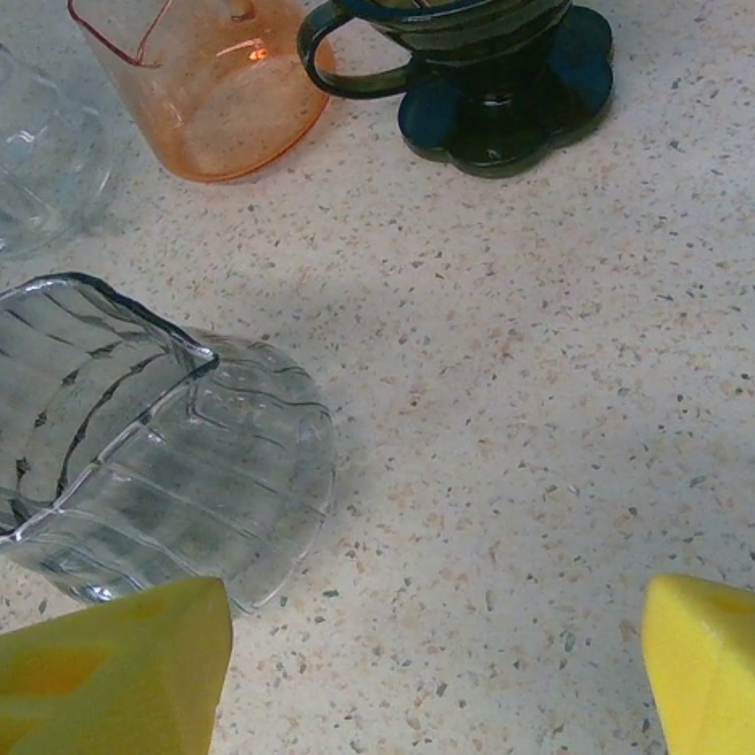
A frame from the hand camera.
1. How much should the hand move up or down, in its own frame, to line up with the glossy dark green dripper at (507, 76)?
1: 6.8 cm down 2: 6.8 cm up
2
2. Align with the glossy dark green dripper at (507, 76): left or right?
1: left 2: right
2
